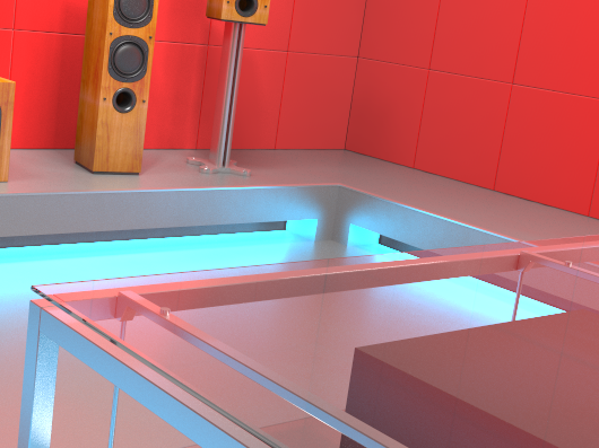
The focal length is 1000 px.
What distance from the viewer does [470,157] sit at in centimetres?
484

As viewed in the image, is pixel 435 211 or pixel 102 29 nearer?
pixel 102 29

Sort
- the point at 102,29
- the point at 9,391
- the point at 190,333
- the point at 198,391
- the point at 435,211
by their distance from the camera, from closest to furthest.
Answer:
the point at 198,391 < the point at 190,333 < the point at 9,391 < the point at 102,29 < the point at 435,211

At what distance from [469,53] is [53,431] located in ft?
10.5

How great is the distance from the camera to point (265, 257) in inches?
156

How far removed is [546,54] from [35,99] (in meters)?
2.24

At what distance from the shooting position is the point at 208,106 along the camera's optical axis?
478 cm

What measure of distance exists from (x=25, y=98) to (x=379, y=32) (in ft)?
6.47

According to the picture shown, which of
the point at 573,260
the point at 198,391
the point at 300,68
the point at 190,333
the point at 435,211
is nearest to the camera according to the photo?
the point at 198,391

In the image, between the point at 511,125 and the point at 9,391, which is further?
the point at 511,125

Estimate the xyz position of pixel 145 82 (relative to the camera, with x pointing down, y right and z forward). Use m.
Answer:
(-0.55, -0.60, 3.87)

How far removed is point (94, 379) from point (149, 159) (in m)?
1.95

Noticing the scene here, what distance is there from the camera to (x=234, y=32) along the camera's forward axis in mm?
4153

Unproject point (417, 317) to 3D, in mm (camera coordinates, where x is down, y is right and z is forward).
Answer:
(97, 122, 1061)

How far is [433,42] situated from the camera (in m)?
4.98

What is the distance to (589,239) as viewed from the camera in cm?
160

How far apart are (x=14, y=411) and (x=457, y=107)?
313cm

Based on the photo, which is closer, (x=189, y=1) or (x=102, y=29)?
(x=102, y=29)

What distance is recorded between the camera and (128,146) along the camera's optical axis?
3899mm

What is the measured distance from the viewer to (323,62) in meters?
5.20

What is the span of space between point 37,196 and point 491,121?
2.27 meters

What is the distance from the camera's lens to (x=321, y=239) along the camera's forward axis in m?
4.38

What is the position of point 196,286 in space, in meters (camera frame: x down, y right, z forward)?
(0.07, -0.11, 1.06)
